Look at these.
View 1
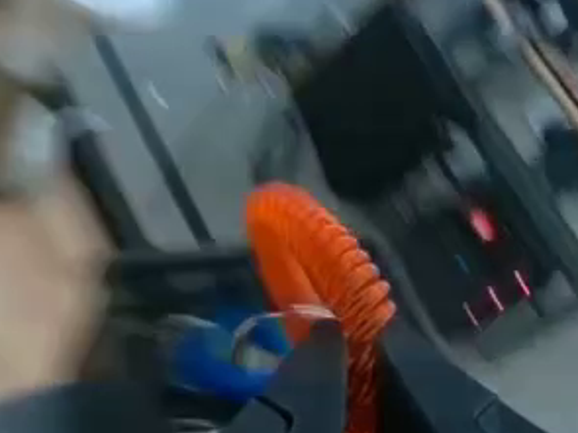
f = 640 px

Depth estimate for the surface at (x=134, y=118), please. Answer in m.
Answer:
The surface at (x=134, y=118) sits about 2.07 m away.
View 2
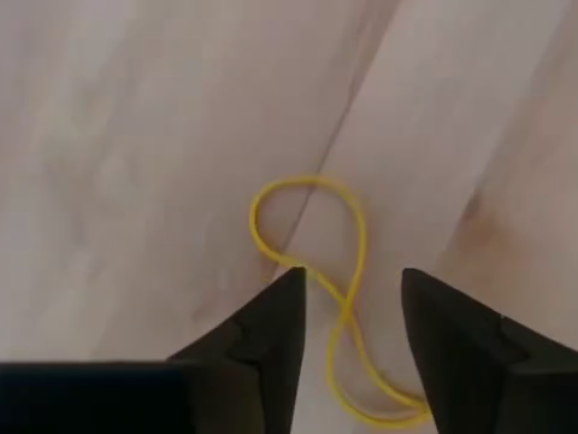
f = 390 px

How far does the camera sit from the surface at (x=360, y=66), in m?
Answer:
Depth: 0.12 m.
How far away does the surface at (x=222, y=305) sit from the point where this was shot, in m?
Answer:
Roughly 0.13 m from the viewpoint.
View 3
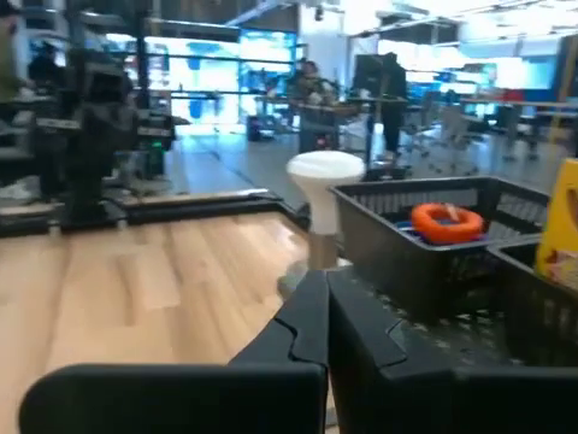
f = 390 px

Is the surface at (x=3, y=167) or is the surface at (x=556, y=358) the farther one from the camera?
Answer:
The surface at (x=3, y=167), it's more distant.
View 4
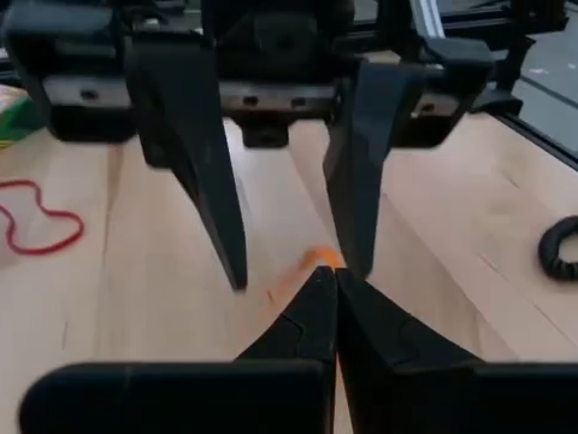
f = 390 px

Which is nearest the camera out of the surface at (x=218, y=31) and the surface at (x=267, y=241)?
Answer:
Going with the surface at (x=218, y=31).
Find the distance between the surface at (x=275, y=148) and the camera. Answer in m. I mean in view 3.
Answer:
It's roughly 5.28 m from the lens.
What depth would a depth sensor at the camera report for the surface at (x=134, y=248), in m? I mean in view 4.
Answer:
Somewhere near 0.24 m.
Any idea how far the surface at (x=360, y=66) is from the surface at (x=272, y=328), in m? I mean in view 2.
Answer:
Best guess: 0.09 m.
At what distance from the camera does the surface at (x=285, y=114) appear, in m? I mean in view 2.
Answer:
Roughly 0.12 m.
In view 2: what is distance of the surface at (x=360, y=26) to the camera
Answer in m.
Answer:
Roughly 0.12 m.
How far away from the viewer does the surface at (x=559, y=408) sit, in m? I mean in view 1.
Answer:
The camera is 2.58 m from the surface at (x=559, y=408).
